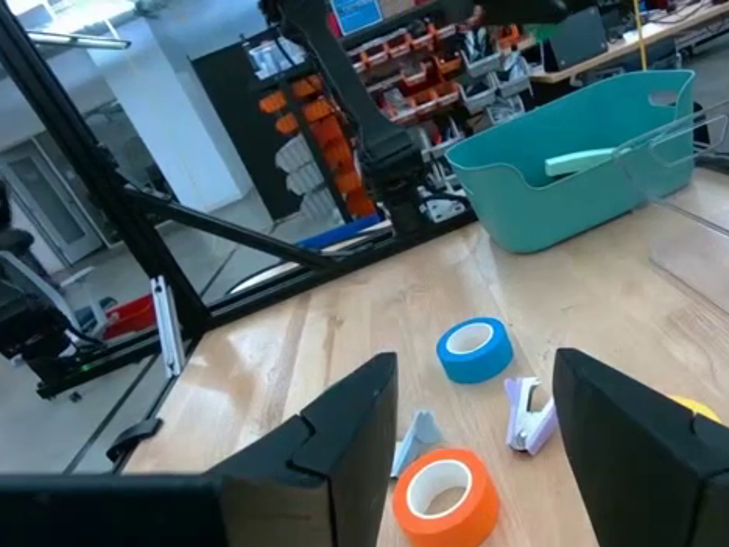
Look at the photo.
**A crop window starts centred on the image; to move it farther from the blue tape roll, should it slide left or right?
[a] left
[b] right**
[a] left

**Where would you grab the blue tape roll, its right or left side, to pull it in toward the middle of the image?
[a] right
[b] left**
[b] left

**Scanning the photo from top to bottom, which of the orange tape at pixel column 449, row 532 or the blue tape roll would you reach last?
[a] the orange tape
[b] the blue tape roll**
[a] the orange tape

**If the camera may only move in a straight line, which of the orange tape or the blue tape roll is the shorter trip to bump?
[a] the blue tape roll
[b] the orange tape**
[b] the orange tape

